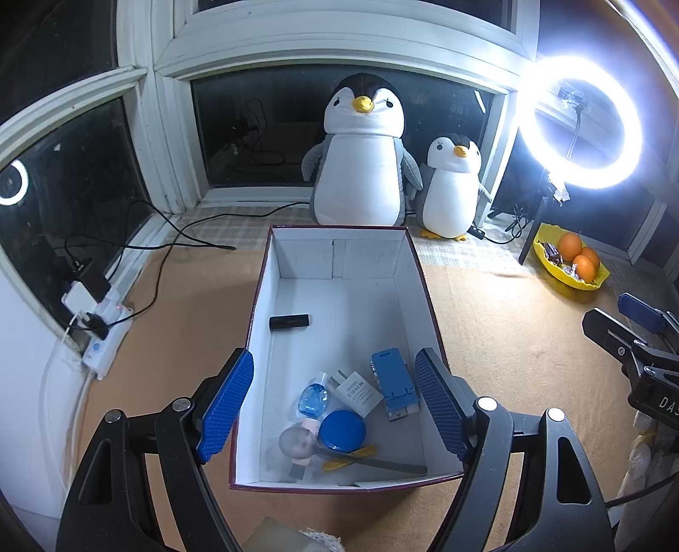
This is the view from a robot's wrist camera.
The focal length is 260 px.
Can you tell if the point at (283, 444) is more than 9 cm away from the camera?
yes
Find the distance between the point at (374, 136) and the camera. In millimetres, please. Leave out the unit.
365
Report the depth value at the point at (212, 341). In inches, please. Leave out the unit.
13.1
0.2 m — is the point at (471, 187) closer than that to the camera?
no
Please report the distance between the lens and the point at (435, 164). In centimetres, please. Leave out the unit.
41.6
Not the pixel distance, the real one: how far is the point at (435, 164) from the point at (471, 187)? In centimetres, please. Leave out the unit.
8.2
